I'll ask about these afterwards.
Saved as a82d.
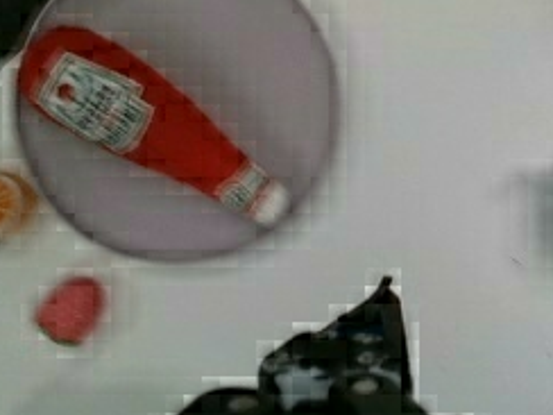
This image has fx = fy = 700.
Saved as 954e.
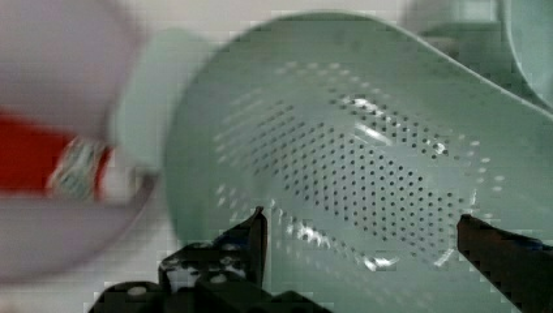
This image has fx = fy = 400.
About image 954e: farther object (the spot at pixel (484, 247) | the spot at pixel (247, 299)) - the spot at pixel (484, 247)
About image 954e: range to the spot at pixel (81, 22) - 31.4 cm
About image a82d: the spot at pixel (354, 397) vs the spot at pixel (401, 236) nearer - the spot at pixel (354, 397)
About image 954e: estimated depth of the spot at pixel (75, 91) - 31.0 cm
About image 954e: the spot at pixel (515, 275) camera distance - 13.1 cm
